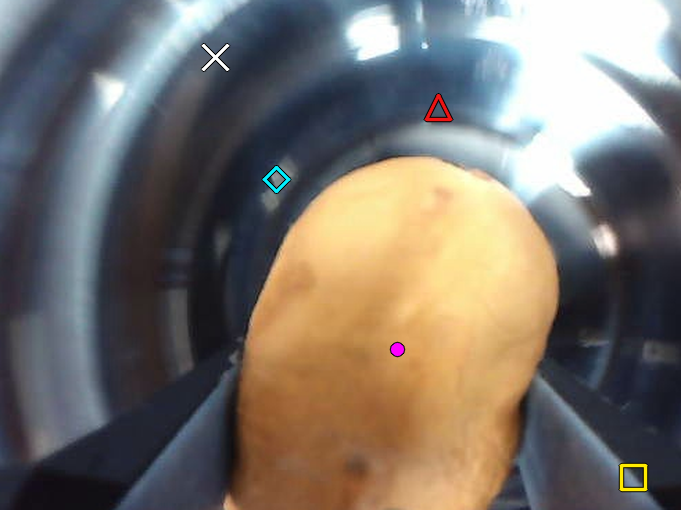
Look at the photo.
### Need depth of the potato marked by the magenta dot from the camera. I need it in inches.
around 3.8 inches

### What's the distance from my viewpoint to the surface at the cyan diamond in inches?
around 7.9 inches

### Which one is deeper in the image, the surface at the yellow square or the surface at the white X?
the surface at the white X

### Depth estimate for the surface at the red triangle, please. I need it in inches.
around 7.3 inches

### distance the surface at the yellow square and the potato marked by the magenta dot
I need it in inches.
around 1.4 inches

